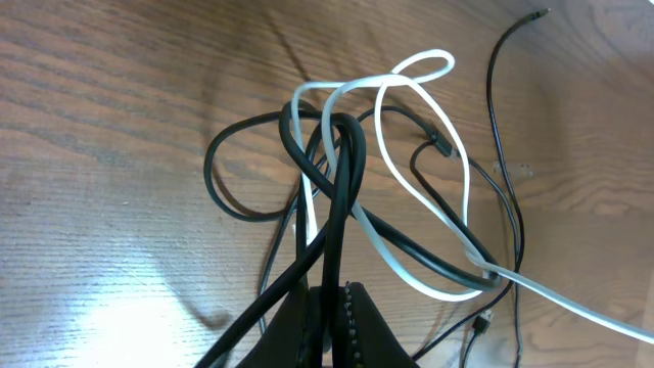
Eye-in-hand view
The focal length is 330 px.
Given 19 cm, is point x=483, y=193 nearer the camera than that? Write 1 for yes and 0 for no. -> 0
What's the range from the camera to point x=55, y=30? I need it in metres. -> about 0.194 m
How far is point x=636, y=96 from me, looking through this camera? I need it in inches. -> about 21.5 in
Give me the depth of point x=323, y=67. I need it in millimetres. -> about 278 mm
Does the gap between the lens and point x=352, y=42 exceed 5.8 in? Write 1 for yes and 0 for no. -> 1
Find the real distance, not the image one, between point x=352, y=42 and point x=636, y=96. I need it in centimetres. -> about 55.5 cm
